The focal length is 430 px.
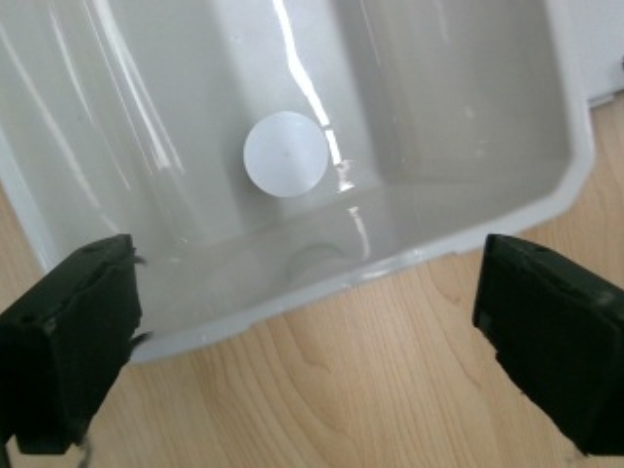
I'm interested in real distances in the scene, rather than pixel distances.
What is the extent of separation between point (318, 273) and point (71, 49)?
0.172 meters

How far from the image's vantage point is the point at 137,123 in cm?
23.6

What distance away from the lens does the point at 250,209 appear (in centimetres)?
25.4

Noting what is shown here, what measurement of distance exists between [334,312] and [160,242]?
0.117 meters

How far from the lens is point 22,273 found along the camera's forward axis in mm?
242

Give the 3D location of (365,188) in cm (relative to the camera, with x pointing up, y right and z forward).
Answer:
(2.8, 3.2, 26.2)

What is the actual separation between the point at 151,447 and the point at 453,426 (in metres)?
0.206

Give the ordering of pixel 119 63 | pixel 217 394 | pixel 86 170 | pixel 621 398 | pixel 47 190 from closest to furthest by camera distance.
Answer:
pixel 621 398, pixel 47 190, pixel 86 170, pixel 119 63, pixel 217 394

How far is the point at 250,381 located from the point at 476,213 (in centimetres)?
18.4

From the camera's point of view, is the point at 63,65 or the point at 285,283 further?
the point at 63,65

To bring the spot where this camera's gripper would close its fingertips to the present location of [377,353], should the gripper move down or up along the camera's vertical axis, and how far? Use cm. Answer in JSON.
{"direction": "down", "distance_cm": 7.2}

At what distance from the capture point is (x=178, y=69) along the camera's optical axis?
0.770ft

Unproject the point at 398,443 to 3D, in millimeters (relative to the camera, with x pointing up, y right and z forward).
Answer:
(-144, 59, 297)

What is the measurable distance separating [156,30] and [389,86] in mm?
137

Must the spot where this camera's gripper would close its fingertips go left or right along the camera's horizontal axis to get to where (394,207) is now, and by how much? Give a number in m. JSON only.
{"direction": "right", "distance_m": 0.042}

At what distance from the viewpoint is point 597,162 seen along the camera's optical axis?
284 millimetres

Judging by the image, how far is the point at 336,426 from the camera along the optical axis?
0.288m

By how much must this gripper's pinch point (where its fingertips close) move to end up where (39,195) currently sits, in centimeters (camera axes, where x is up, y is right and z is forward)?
(1.8, -8.2, 1.0)

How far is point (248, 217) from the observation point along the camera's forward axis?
0.836 ft

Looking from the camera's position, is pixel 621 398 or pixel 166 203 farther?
pixel 166 203

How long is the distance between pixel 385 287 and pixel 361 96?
0.390ft

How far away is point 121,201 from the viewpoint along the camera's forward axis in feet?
0.673

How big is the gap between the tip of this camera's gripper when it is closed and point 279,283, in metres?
0.042

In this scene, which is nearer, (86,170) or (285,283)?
(285,283)

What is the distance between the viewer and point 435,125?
24.1 cm

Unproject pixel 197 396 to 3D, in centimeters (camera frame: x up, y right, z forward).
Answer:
(-10.6, -7.5, 27.0)

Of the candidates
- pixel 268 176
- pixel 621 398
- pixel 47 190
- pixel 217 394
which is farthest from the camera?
pixel 217 394
